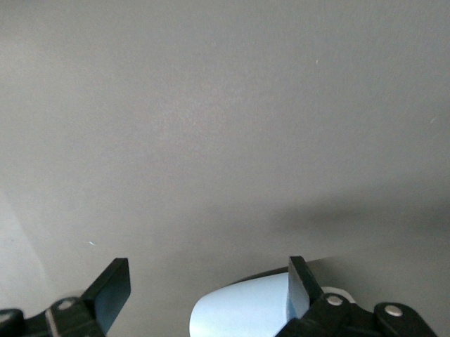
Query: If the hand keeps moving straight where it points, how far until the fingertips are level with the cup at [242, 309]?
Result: 39mm
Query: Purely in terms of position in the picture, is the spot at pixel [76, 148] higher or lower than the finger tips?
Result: higher
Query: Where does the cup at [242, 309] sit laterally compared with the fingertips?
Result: right: 22mm
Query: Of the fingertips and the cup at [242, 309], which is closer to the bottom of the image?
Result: the cup at [242, 309]
